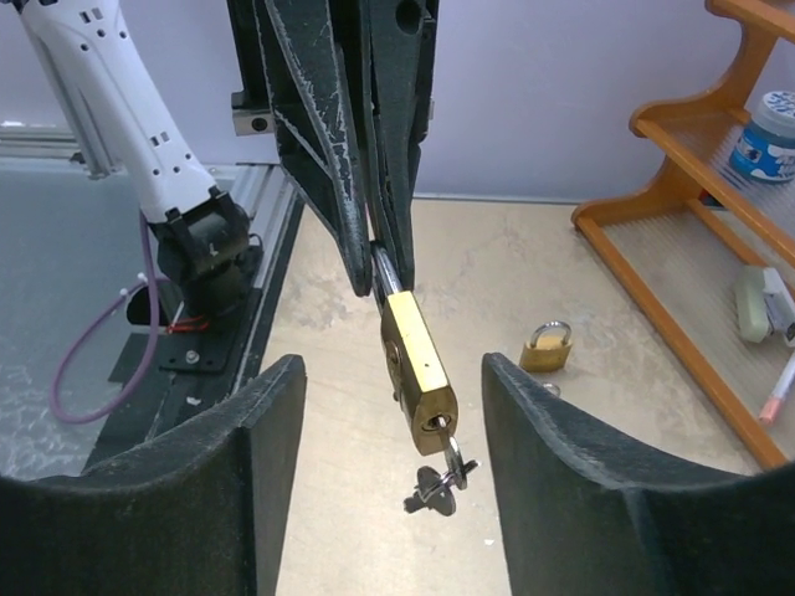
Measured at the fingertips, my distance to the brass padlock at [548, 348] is 16.7 inches.
